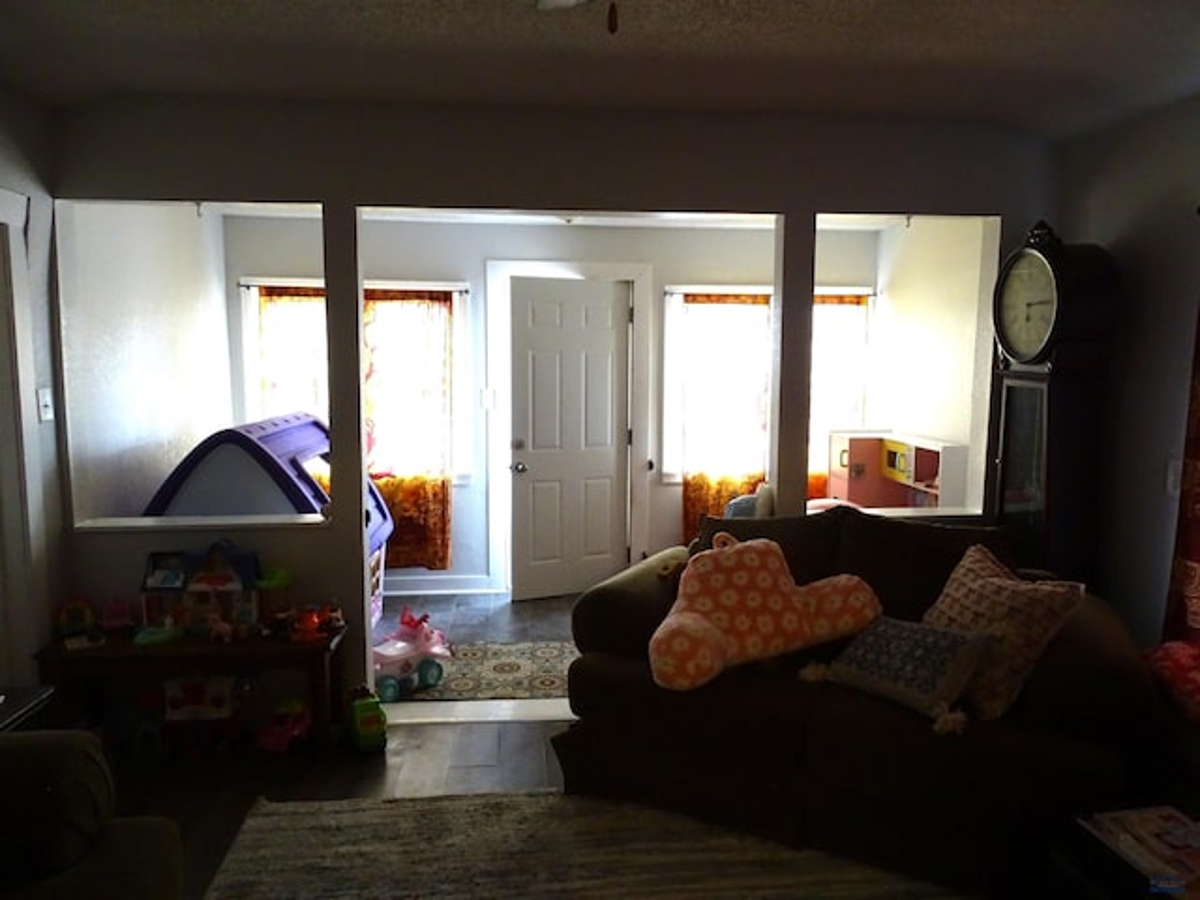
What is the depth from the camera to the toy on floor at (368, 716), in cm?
307.8
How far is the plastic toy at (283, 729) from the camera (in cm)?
310.5
